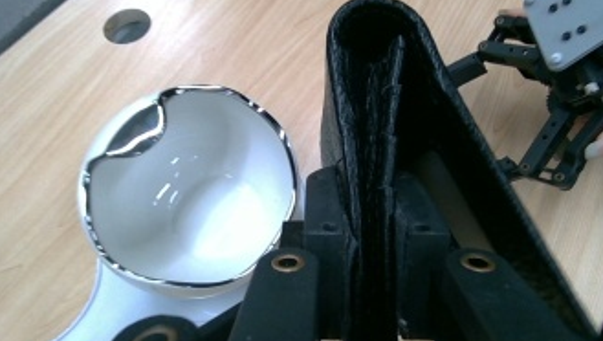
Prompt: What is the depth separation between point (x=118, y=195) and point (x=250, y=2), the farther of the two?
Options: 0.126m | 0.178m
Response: 0.178m

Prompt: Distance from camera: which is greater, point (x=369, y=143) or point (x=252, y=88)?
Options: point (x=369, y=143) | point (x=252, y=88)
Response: point (x=252, y=88)

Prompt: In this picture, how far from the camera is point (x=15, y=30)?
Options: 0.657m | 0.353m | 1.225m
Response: 1.225m

